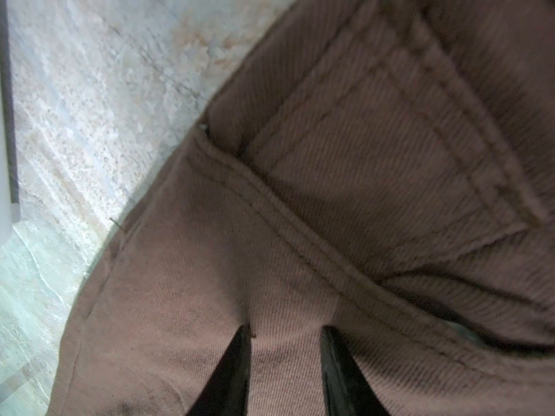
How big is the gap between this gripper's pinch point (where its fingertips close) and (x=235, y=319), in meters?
0.024

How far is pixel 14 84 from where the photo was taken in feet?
0.373

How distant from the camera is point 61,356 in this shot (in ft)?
0.706

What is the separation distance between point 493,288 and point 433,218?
2.6cm

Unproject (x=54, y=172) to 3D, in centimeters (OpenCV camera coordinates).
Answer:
(-11.9, -1.8, 12.8)

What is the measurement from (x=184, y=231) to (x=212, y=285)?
0.025m

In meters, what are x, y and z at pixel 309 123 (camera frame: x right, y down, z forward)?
(0.010, -0.023, 0.068)

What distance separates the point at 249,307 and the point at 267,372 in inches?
1.45

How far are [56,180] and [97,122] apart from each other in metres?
0.054

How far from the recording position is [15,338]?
26.2 cm

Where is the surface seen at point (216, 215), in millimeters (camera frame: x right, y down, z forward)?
(-23, 3, 91)

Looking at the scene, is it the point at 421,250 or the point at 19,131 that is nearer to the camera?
the point at 421,250

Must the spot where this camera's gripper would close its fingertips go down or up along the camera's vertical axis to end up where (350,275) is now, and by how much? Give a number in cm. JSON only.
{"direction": "up", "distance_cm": 2.8}

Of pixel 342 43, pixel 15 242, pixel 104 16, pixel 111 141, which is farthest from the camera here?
pixel 15 242

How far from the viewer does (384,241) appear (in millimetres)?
73

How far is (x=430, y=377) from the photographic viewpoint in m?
0.077

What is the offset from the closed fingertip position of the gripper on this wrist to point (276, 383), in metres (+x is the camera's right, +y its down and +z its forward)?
(-0.002, 0.030, 0.018)

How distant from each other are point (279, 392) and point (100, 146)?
0.138m

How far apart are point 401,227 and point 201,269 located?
8.1 centimetres

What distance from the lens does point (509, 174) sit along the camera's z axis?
0.055 meters

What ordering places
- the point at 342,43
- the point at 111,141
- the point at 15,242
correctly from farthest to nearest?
the point at 15,242
the point at 111,141
the point at 342,43

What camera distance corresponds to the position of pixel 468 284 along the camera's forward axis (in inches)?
2.67

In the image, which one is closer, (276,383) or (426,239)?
(426,239)

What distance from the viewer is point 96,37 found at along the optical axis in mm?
89

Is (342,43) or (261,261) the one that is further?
(261,261)

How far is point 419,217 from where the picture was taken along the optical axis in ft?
0.217

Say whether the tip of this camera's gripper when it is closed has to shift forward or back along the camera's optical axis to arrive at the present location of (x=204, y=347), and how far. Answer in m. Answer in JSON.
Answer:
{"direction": "forward", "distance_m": 0.028}
